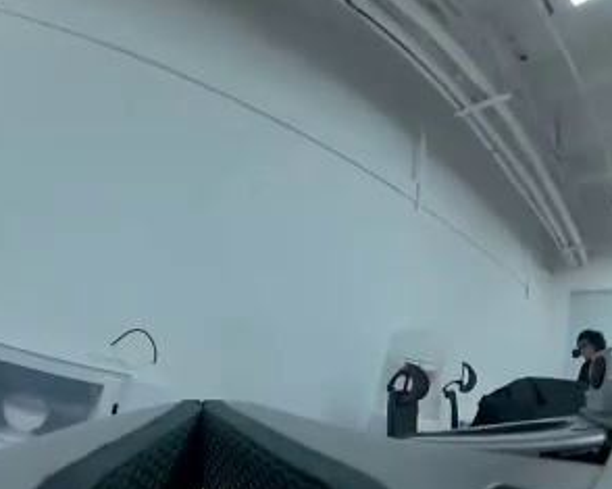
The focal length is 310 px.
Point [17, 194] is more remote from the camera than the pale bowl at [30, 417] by 33.2cm.
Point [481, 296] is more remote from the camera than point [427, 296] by 65.9cm.
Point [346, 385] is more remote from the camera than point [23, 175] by 85.6cm.
